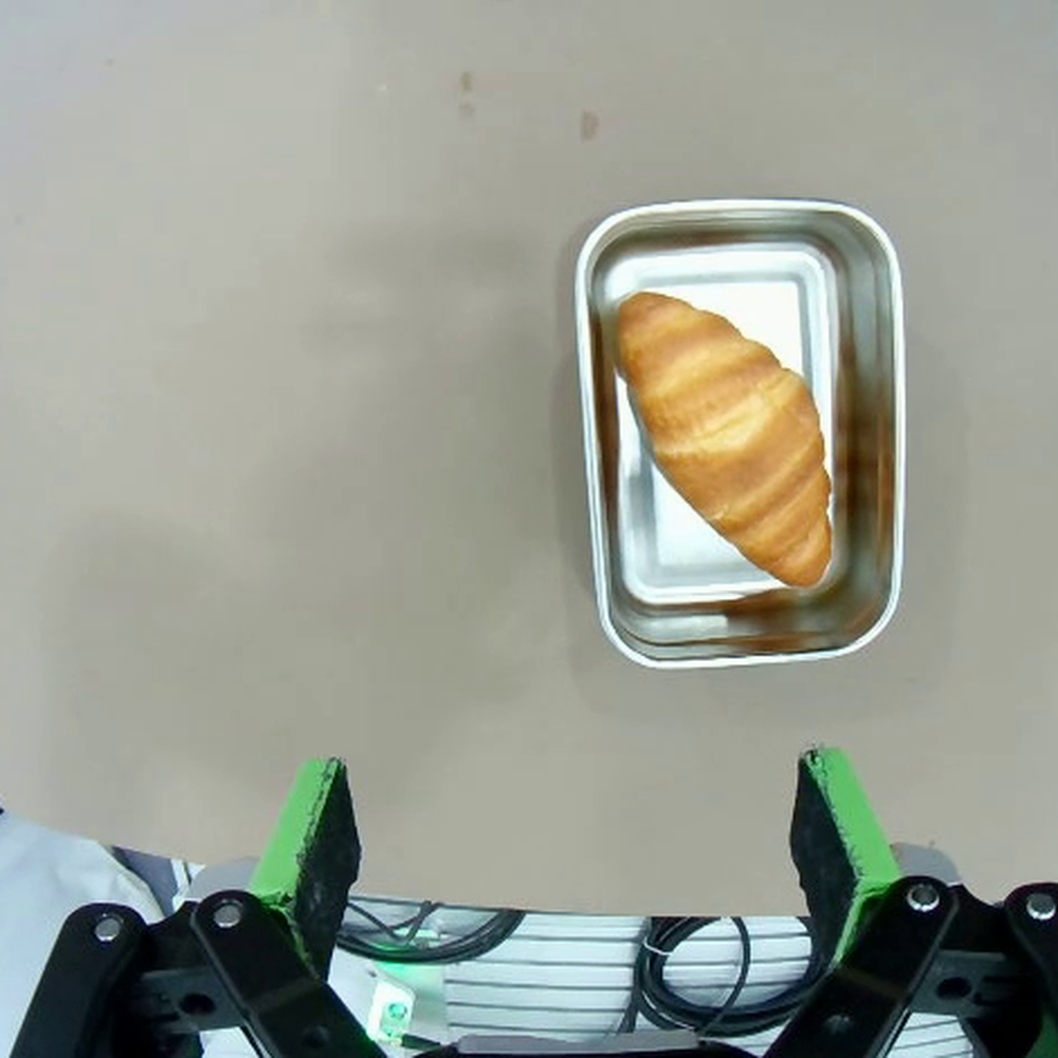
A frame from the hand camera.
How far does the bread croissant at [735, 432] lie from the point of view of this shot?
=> 30.9 cm
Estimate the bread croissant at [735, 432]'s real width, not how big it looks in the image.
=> 6.7 cm
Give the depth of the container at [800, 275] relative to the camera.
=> 33.5 cm
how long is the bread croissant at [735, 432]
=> 12.7 cm
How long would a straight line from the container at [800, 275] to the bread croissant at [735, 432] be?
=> 8.9 cm
